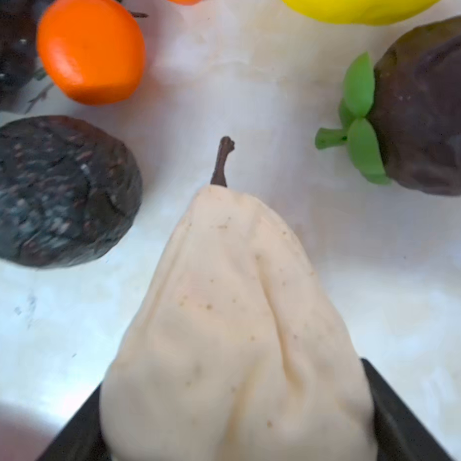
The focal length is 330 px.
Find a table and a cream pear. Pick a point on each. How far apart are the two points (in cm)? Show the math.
Table: pixel (448, 370), depth ≈ 15.0 cm
Cream pear: pixel (232, 292), depth ≈ 7.4 cm
Gap in the image plane ≈ 11.0 cm
Depth gap = 15.0 - 7.4 = 7.6 cm
Distance = sqrt(gap in the image plane^2 + depth gap^2) = sqrt(11.0^2 + 7.6^2) = 13.4 cm
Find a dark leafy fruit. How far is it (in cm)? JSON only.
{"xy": [458, 103], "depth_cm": 10.0}
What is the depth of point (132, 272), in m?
0.160
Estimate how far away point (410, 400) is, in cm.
15.0
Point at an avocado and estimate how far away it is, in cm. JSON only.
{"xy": [46, 190], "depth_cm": 10.9}
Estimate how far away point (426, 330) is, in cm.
15.1
